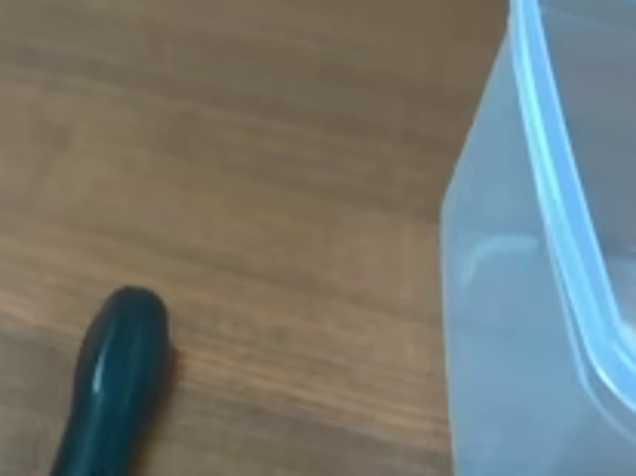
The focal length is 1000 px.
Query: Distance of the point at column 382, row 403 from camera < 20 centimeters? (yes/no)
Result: no
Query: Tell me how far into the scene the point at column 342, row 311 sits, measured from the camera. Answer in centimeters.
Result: 32.2 centimeters
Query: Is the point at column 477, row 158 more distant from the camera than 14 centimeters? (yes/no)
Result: yes
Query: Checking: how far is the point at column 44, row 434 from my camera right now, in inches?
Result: 10.1 inches
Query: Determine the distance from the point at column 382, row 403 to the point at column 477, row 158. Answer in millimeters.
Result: 89 millimeters
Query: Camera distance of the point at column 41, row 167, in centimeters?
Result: 33.2 centimeters
